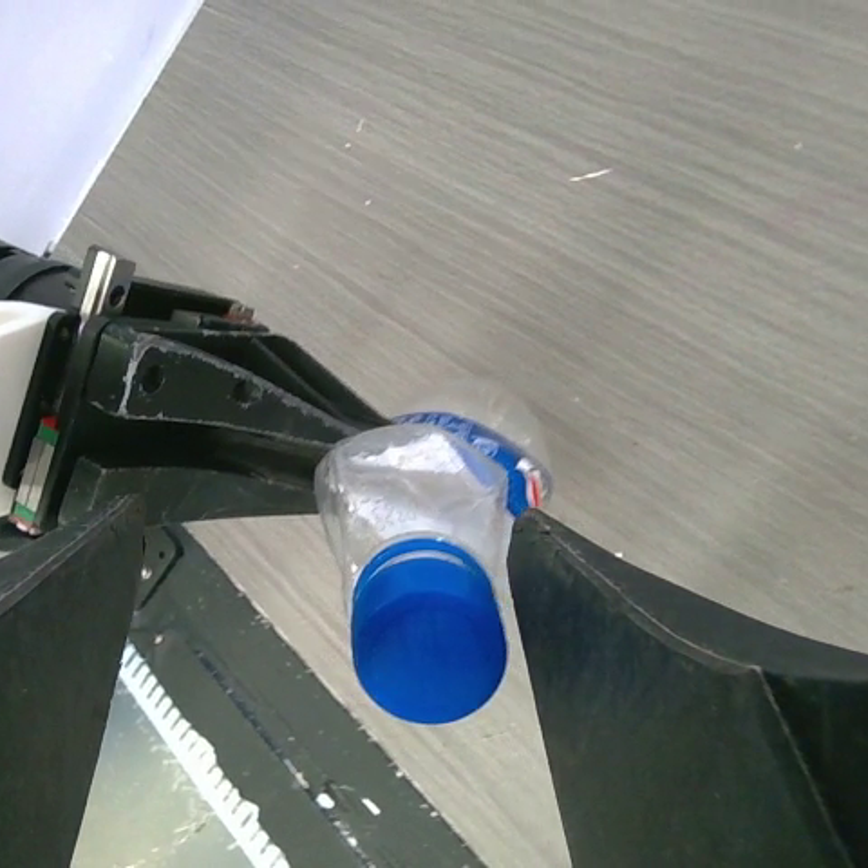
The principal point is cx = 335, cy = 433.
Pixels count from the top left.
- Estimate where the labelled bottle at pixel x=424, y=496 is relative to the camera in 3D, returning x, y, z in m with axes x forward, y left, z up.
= (0.177, -0.022, -0.016)
